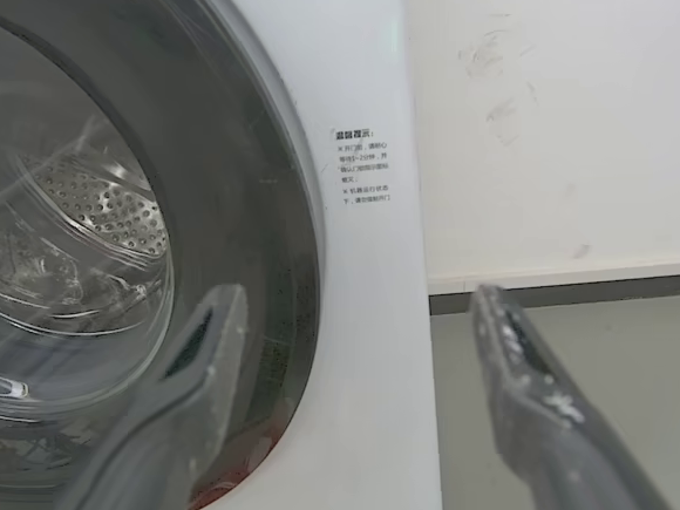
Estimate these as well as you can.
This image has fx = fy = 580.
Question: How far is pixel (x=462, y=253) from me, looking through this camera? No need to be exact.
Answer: It's roughly 1.06 m from the lens.

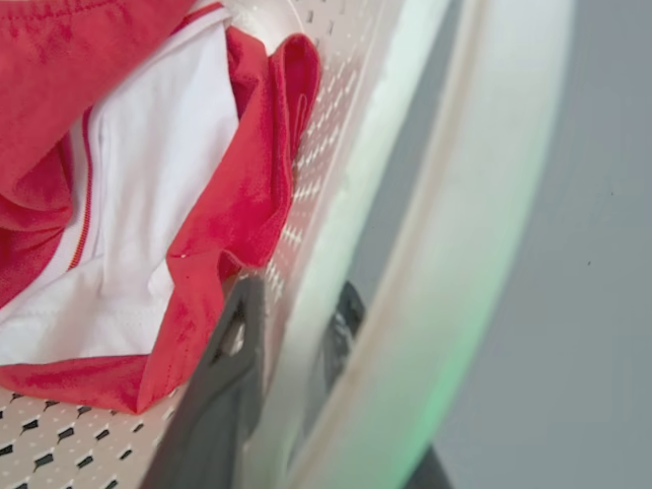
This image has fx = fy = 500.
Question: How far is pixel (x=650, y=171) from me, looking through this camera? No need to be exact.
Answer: It's roughly 0.33 m from the lens.

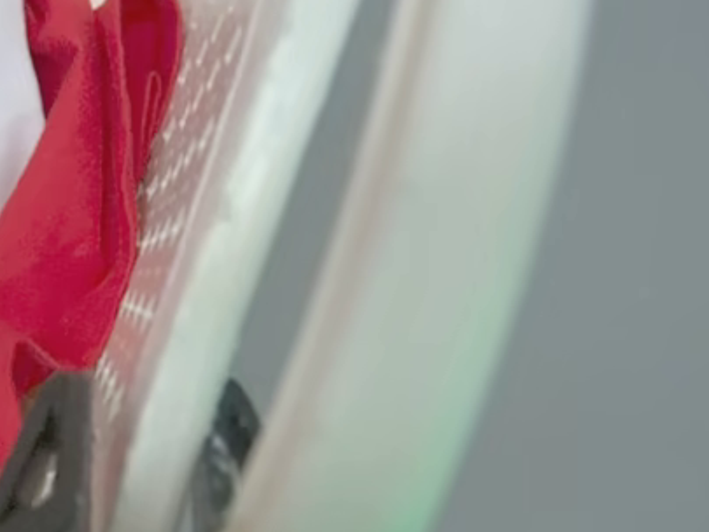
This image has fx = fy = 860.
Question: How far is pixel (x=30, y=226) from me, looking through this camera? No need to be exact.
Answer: It's roughly 0.17 m from the lens.

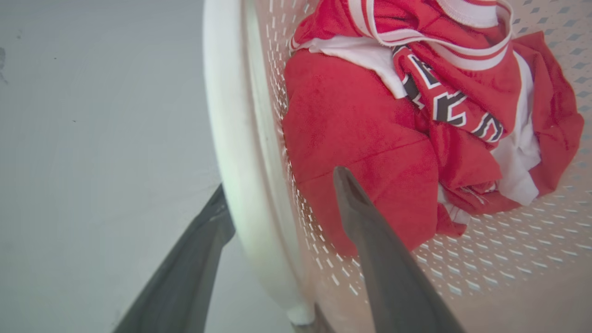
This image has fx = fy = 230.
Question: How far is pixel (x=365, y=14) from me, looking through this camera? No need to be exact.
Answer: It's roughly 0.16 m from the lens.

